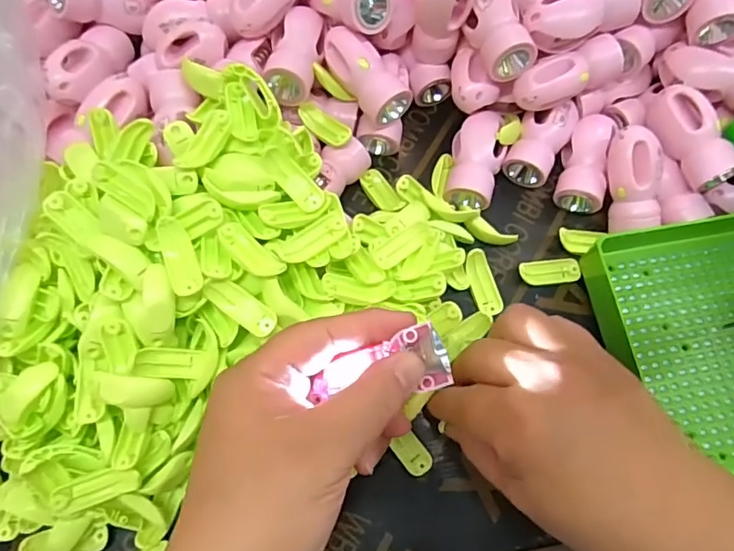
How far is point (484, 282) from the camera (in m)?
0.329
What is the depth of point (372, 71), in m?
0.318
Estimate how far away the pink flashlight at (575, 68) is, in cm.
33.1
